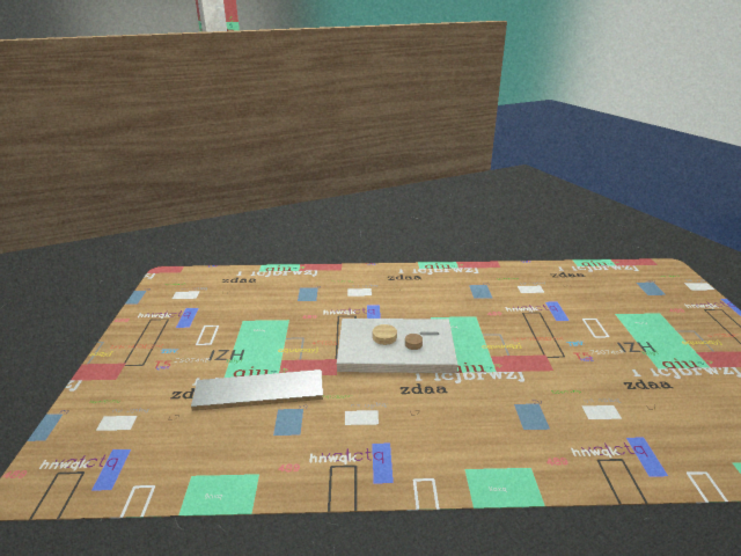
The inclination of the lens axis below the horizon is 30 degrees.
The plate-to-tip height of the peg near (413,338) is 0.007 meters.
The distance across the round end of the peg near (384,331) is 0.023 meters.
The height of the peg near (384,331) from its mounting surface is 0.007 meters.
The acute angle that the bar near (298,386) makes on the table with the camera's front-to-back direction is 83 degrees.
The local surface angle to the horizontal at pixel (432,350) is 0 degrees.
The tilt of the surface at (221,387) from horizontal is 0 degrees.
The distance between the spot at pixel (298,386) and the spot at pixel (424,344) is 0.121 meters.
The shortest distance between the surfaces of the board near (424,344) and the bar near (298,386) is 0.014 meters.
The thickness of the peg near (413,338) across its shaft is 0.016 meters.
